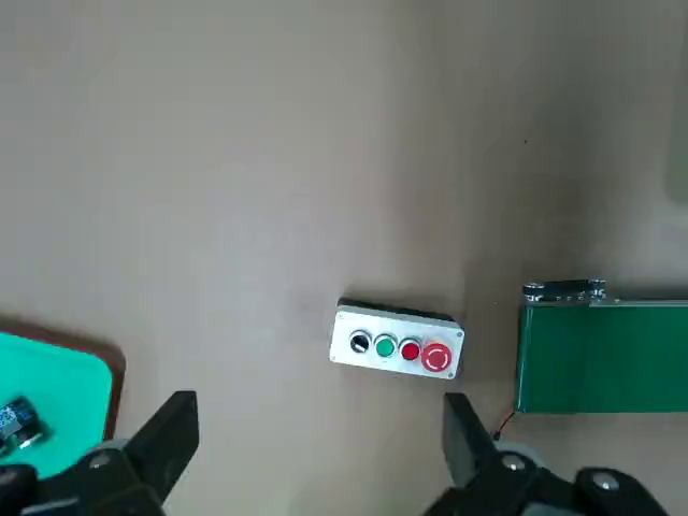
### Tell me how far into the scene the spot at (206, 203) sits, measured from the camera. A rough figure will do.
around 58 centimetres

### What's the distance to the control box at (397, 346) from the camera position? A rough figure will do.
around 54 centimetres

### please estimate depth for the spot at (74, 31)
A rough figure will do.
around 55 centimetres

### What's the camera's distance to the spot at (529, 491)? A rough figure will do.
around 9 centimetres

